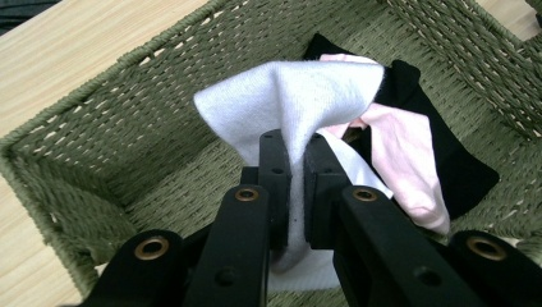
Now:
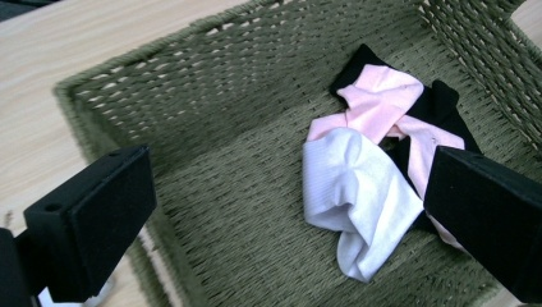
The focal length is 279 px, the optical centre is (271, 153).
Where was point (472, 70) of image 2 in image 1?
[432, 43]
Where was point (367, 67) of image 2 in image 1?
[323, 57]
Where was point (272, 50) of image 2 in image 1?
[219, 61]
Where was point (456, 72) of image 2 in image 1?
[417, 45]
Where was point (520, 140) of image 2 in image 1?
[486, 107]
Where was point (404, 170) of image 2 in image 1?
[369, 161]
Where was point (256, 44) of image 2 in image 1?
[198, 59]
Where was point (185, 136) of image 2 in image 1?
[151, 158]
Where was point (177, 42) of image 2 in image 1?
[108, 81]
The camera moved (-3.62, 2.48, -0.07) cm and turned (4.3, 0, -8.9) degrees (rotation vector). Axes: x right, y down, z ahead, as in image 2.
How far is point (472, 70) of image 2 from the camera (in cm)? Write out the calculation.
Match in image 1: (432, 43)
Lens distortion: small
Corrected for the turn = (432, 43) rotated by (-4.3, 0, 8.9) degrees = (441, 92)
Shift in x = 441 − 472 = -31 px
Pixels from centre = 441 − 271 = 170 px
Depth = (focal length × move right − pixels from centre × move ahead) ÷ shift = (279 × (-3.62) − 170 × (-0.07)) ÷ (-31) = (-1009.98 − (-11.9)) ÷ (-31) = -998.08 ÷ (-31) = 32.2 cm
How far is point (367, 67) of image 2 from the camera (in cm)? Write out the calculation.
Match in image 1: (323, 57)
Lens distortion: small
Corrected for the turn = (323, 57) rotated by (-4.3, 0, 8.9) degrees = (334, 89)
Shift in x = 334 − 367 = -33 px
Pixels from centre = 334 − 271 = 63 px
Depth = (focal length × move right − pixels from centre × move ahead) ÷ shift = (279 × (-3.62) − 63 × (-0.07)) ÷ (-33) = (-1009.98 − (-4.41)) ÷ (-33) = -1005.57 ÷ (-33) = 30.5 cm
